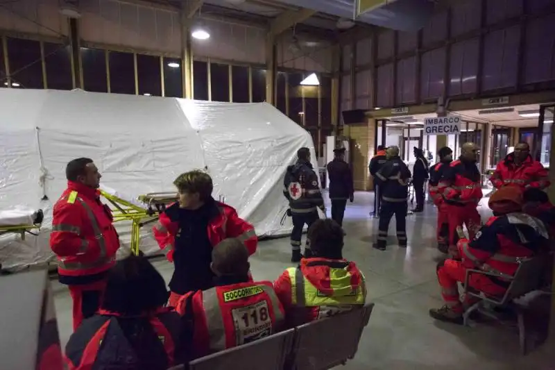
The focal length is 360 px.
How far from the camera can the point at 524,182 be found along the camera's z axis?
4.45m

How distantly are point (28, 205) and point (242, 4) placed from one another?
8.10 meters

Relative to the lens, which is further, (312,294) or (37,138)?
(37,138)

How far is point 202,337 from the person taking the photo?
4.83 feet

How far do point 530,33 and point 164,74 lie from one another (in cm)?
892

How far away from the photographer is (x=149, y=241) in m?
4.81

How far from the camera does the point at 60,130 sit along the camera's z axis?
4.56 metres

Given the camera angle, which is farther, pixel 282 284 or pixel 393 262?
pixel 393 262

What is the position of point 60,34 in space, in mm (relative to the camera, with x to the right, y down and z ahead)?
(-5159, -3571, 8531)

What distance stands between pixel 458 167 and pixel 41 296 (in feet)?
14.9

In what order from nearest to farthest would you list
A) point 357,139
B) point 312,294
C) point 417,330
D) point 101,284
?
point 312,294, point 101,284, point 417,330, point 357,139

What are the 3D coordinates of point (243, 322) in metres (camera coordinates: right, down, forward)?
(-0.14, 0.58, 1.52)

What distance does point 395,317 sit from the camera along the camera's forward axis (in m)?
3.13

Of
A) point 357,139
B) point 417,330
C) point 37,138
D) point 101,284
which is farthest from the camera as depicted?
point 357,139

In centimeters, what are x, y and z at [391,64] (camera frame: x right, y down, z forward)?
(353, -373, 1112)

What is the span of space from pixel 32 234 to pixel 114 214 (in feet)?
2.77

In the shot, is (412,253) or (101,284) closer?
(101,284)

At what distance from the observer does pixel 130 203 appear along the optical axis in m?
4.32

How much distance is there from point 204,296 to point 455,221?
398 cm

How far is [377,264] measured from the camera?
451cm

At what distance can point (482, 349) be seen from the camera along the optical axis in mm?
2609

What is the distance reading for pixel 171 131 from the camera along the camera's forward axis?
5320 mm

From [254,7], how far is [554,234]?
9.65 metres
